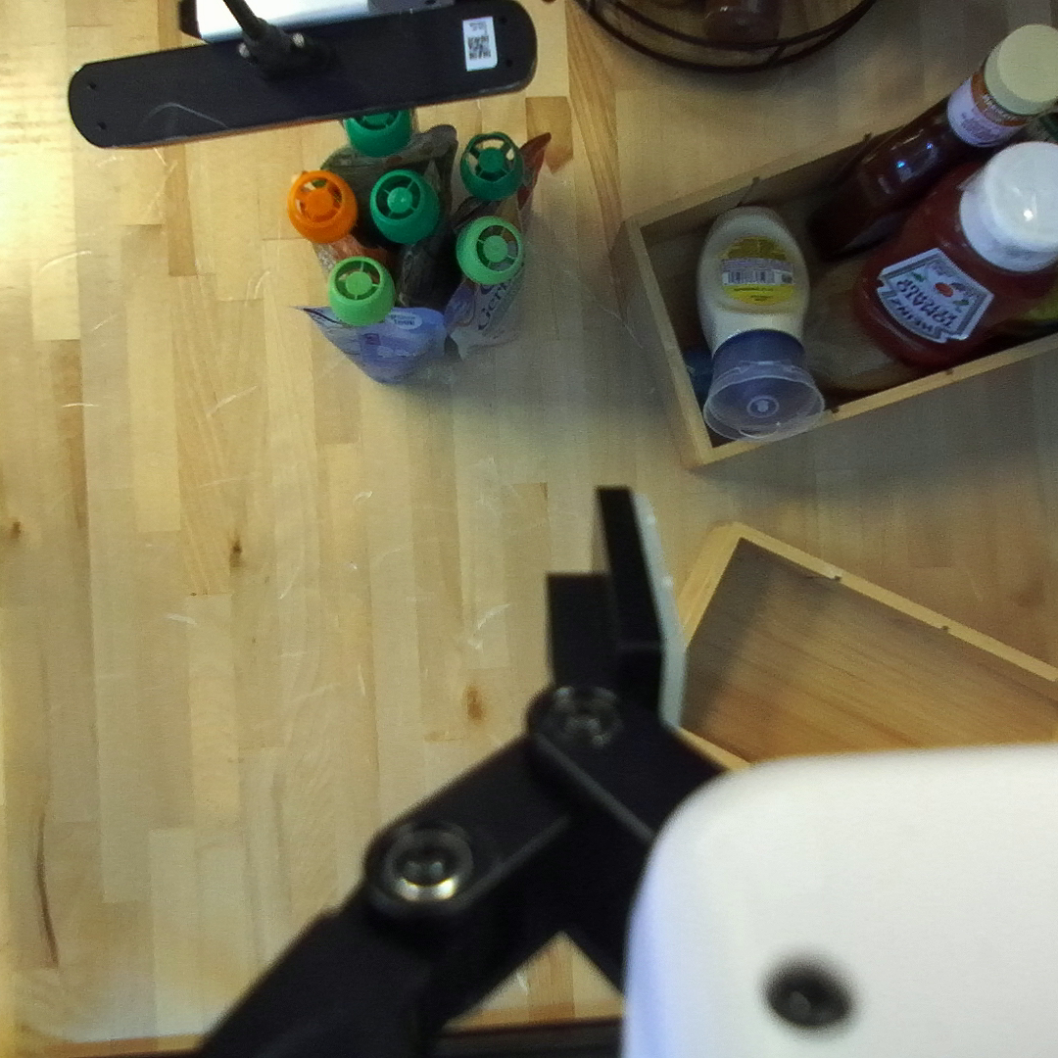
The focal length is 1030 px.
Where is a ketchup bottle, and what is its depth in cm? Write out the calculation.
Pixel: (961, 273)
Edge pixels: (924, 200), (1034, 305)
Size in pixels = √((1034 − 924)² + (305 − 200)²) = 152 px
Real size ≈ 7.2 cm
Depth = focal length × real size ÷ size in pixels = 1030 × 7.2 ÷ 152 = 48.8 cm
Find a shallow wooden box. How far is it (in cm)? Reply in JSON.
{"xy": [660, 236], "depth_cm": 60.9}
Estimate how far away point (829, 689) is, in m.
0.634
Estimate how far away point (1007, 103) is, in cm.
44.4
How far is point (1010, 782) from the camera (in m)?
0.077
